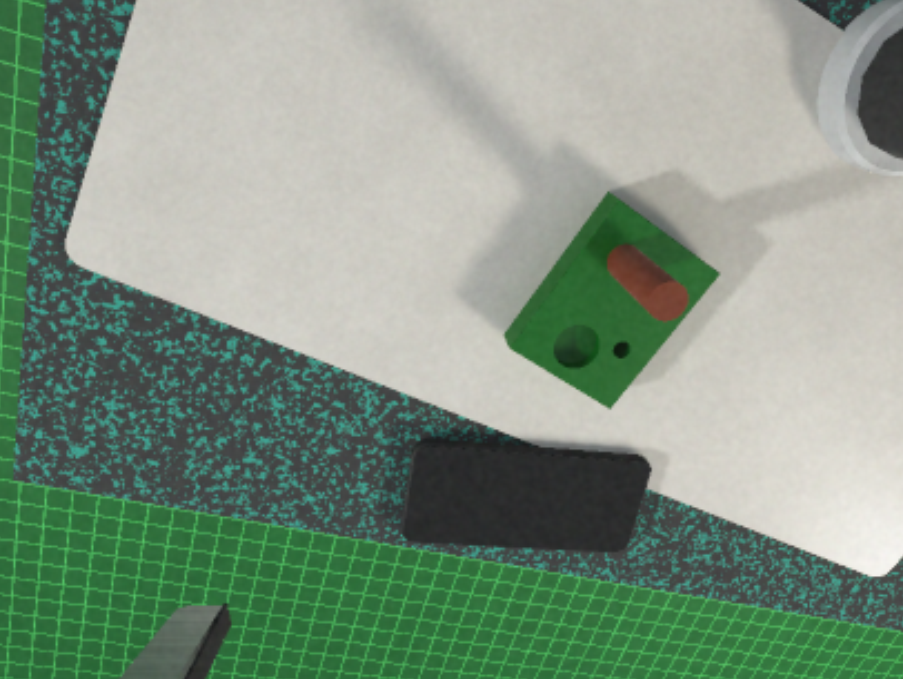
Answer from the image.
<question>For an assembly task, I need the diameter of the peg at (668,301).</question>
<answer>around 2 cm</answer>
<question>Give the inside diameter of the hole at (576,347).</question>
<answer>around 3 cm</answer>
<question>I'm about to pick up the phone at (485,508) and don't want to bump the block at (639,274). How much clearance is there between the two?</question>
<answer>around 4 cm</answer>
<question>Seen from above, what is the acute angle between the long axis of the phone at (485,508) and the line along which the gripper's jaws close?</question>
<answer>around 11°</answer>
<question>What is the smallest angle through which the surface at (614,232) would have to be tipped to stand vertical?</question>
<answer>around 87°</answer>
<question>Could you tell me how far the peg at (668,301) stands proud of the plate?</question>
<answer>around 7 cm</answer>
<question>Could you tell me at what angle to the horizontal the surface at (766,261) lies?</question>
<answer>around 0°</answer>
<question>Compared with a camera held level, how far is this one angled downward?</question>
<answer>around 67°</answer>
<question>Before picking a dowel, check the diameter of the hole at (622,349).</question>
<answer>around 1 cm</answer>
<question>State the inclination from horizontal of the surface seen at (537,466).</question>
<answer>around 1°</answer>
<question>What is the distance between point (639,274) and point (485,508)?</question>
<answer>around 19 cm</answer>
